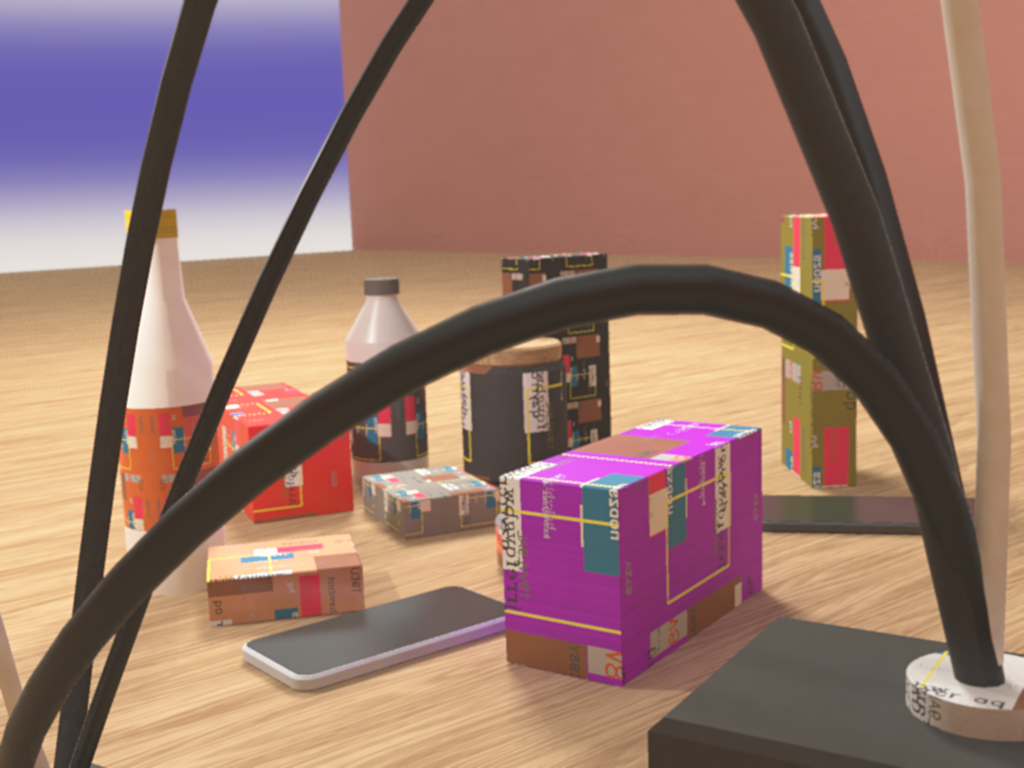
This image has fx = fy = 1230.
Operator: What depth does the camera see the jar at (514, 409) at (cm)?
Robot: 97.9 cm.
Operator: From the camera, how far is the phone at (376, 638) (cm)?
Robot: 63.7 cm.
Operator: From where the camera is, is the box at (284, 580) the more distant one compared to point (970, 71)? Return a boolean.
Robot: True
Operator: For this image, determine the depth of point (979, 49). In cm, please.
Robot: 17.4 cm.
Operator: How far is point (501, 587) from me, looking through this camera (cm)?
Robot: 74.0 cm.
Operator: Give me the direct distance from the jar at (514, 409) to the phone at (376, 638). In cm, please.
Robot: 36.6 cm.
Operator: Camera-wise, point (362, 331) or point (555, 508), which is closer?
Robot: Point (555, 508).
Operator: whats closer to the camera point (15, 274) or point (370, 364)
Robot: Point (370, 364).
